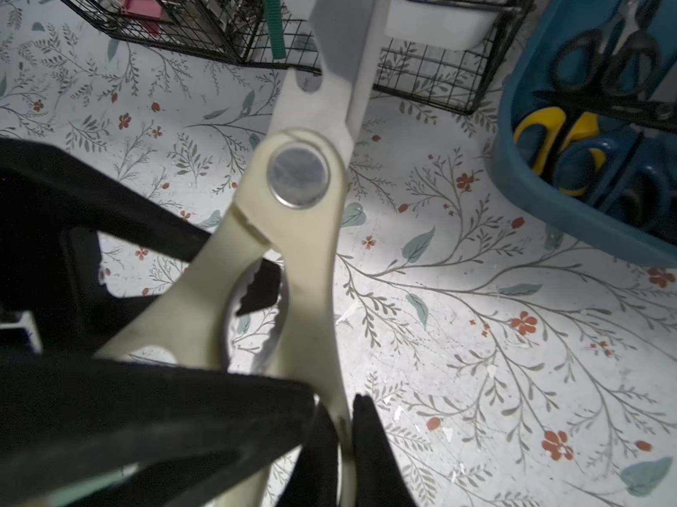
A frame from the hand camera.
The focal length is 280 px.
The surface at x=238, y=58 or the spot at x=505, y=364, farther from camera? The surface at x=238, y=58
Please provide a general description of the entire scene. A black gripper is positioned over a white surface decorated with a floral and leaf pattern, with a pair of cream-handled scissors in front of the camera. A blue container holding several pairs of scissors stands at the upper right, and a black wire basket is visible along the top edge.
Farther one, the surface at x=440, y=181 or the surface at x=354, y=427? The surface at x=440, y=181
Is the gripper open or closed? The gripper is closed around the handle of a pair of scissors.
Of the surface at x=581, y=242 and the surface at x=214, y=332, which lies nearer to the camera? The surface at x=214, y=332
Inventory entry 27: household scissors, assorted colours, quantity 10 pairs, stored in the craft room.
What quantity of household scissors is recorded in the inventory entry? 10 pairs
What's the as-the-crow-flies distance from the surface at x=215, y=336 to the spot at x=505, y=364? ~20.4 cm
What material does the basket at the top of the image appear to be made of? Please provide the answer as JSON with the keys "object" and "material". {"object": "basket", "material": "metal wire"}
